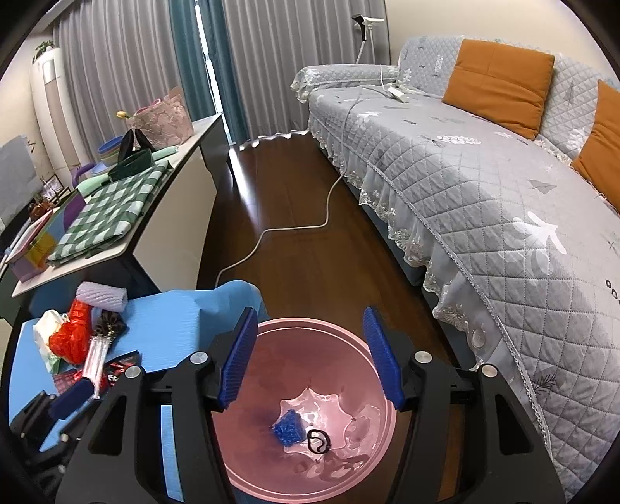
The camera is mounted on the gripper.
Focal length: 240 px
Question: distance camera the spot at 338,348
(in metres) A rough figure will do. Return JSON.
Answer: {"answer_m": 0.32}

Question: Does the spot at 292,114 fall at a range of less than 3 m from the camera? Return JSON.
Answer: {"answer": true}

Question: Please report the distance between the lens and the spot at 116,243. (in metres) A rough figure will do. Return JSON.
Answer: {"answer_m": 0.28}

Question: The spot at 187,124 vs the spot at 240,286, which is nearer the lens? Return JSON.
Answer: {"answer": "spot at 240,286"}

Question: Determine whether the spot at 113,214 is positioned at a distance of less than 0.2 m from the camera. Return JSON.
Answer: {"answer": false}

